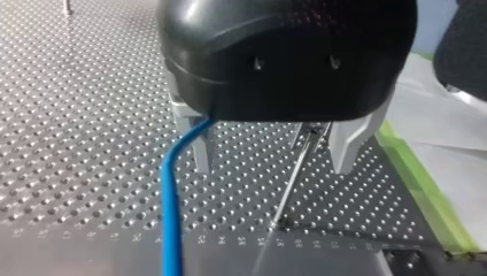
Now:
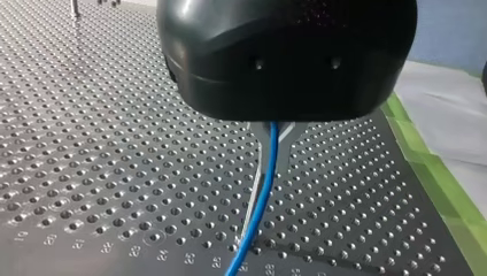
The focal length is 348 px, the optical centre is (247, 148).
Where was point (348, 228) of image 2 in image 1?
[346, 206]
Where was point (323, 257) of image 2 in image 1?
[332, 230]
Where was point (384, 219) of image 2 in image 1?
[370, 196]
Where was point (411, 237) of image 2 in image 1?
[391, 209]
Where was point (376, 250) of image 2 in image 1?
[367, 221]
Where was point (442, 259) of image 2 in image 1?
[413, 223]
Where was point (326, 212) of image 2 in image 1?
[329, 195]
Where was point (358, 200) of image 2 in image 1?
[350, 183]
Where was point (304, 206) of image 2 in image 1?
[313, 192]
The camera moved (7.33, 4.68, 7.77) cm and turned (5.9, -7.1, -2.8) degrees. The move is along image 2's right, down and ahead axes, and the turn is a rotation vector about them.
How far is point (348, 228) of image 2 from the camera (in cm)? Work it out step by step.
In image 1: (346, 206)
Lens distortion: small
Corrected for the turn = (346, 206) rotated by (-5.9, 7.1, 2.8) degrees = (394, 253)
Parallax in x = 394 - 348 = 46 px
Pixels from centre = 394 - 247 = 147 px
Depth = (focal length * move right - pixels from centre * move ahead) / parallax = (348 * 7.33 - 147 * 7.77) / 46 = (2550.84 - 1142.19) / 46 = 1408.65 / 46 = 30.6 cm
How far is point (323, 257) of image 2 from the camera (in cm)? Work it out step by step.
In image 1: (332, 230)
Lens distortion: small
Corrected for the turn = (332, 230) rotated by (-5.9, 7.1, 2.8) degrees = (378, 279)
Parallax in x = 378 - 323 = 55 px
Pixels from centre = 378 - 247 = 131 px
Depth = (focal length * move right - pixels from centre * move ahead) / parallax = (348 * 7.33 - 131 * 7.77) / 55 = (2550.84 - 1017.87) / 55 = 1532.97 / 55 = 27.9 cm
